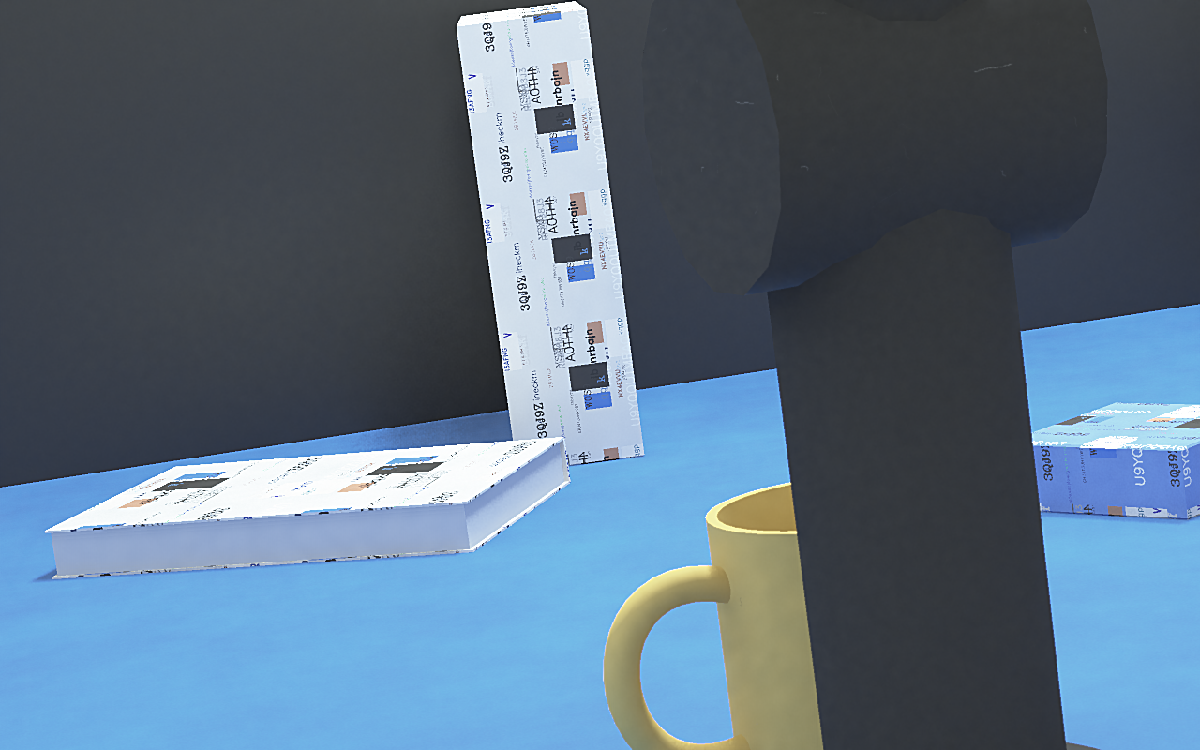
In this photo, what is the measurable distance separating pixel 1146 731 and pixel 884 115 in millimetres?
282

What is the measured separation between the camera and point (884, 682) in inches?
26.04

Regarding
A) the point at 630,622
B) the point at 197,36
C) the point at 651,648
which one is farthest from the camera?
the point at 197,36

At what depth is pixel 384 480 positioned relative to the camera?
128.5 cm

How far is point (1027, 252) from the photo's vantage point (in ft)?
5.264

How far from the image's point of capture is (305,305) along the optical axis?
61.00 inches

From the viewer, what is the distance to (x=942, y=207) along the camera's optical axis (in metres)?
0.644

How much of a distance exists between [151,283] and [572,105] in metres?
0.295

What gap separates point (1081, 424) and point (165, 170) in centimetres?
56.5

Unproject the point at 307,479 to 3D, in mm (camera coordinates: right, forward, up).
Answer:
(-130, 1313, -47)

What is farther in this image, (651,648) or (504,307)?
(504,307)

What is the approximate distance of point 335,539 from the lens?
1.234 m

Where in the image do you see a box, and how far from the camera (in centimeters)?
[1122, 462], 111.6 centimeters

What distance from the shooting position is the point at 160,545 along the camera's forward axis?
1.258 meters

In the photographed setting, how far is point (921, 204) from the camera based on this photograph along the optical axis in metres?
0.641

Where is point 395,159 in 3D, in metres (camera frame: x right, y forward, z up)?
(-0.108, 1.547, 0.113)

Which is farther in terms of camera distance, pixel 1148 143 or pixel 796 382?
pixel 1148 143

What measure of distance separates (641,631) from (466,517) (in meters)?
0.438
